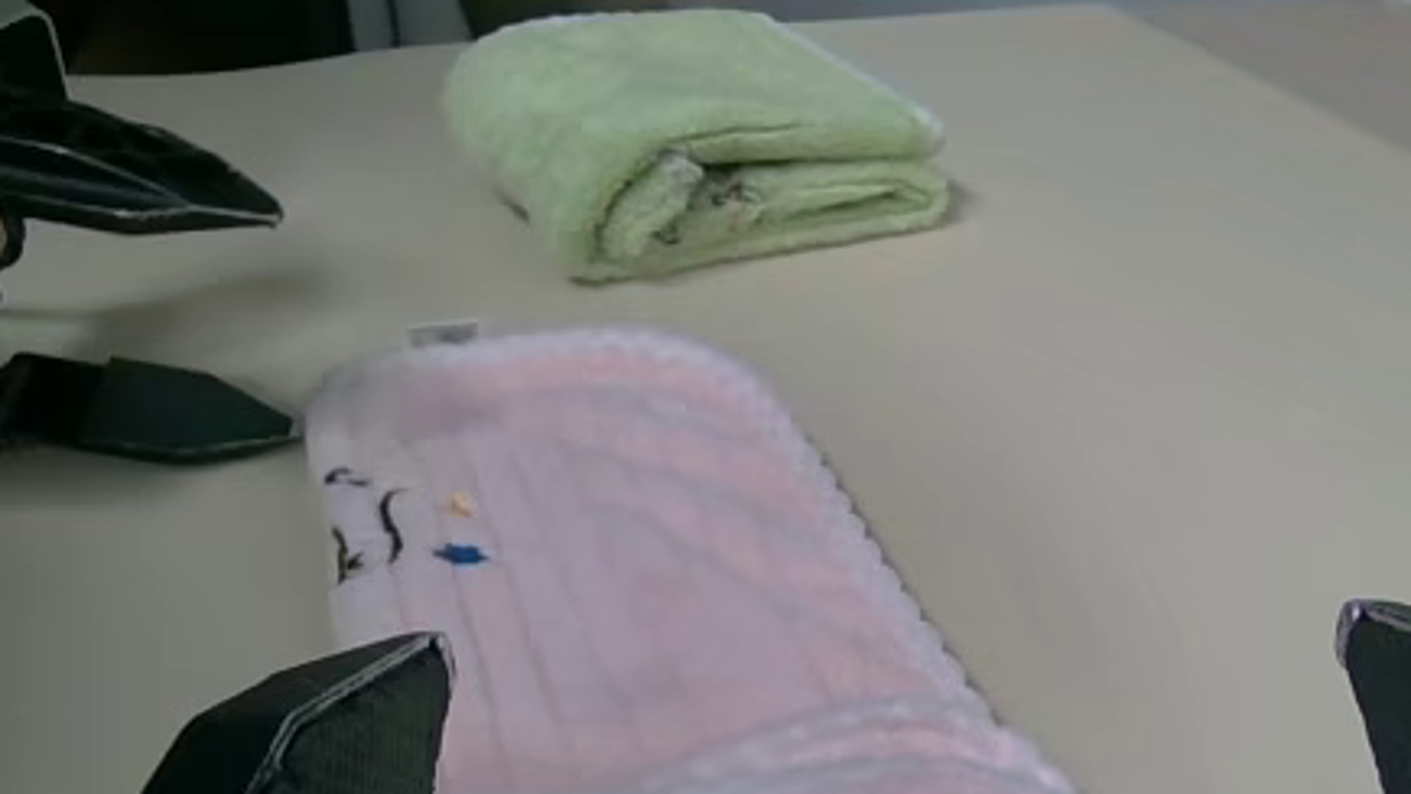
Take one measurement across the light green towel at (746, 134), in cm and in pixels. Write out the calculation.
Real size ≈ 15.6 cm
Edges: (478, 159), (931, 118)
Apparent size = √((931 − 478)² + (159 − 118)²) = 455 px
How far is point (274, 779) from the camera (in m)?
0.069
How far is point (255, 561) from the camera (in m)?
0.305
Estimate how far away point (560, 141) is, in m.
0.409
